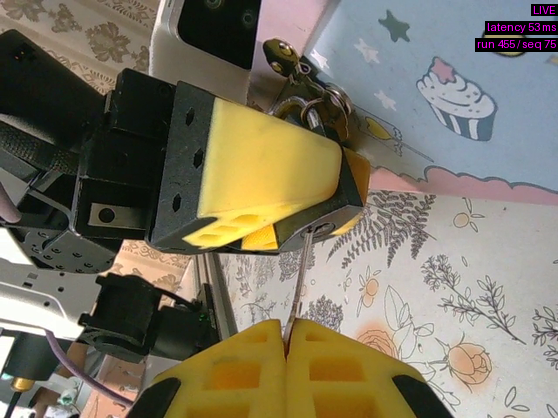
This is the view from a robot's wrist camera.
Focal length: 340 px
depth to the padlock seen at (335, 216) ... 9.8 centimetres
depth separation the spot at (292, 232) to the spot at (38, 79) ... 5.7 centimetres
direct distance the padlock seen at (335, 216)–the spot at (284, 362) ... 4.4 centimetres
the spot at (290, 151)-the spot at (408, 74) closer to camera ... the spot at (408, 74)
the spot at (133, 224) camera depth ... 14.0 centimetres
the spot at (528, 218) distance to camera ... 13.9 centimetres
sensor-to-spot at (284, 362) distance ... 6.8 centimetres
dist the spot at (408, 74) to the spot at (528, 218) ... 10.8 centimetres
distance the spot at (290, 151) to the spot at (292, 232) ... 2.8 centimetres
